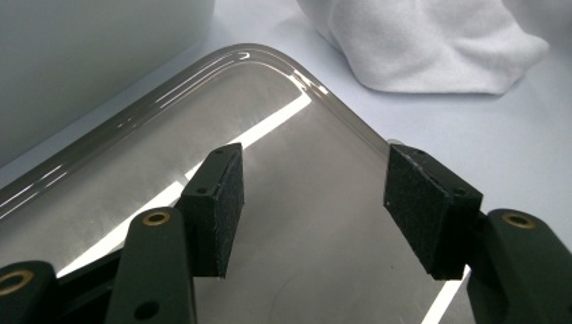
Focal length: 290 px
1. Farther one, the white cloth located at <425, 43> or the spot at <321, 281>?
white cloth located at <425, 43>
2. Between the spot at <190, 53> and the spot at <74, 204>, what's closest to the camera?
spot at <74, 204>
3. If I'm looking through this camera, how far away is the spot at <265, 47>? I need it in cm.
16.4
